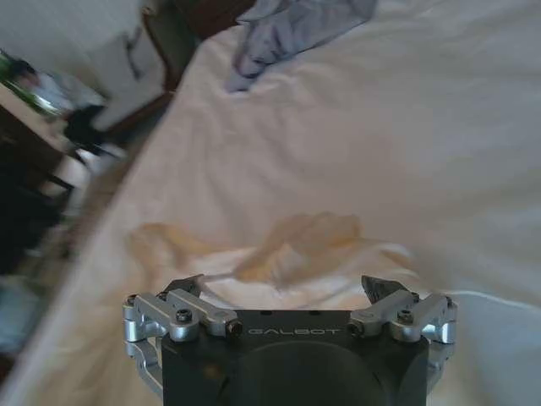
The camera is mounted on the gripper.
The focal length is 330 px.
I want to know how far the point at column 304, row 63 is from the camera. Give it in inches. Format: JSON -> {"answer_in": 29.9}
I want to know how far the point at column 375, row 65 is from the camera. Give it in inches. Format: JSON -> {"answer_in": 23.0}
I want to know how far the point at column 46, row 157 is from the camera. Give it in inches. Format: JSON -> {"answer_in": 173.2}
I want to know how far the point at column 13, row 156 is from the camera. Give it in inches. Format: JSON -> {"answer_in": 123.1}
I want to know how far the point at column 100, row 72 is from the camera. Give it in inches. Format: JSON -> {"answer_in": 133.6}
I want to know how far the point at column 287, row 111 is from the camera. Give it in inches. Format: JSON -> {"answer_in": 25.5}
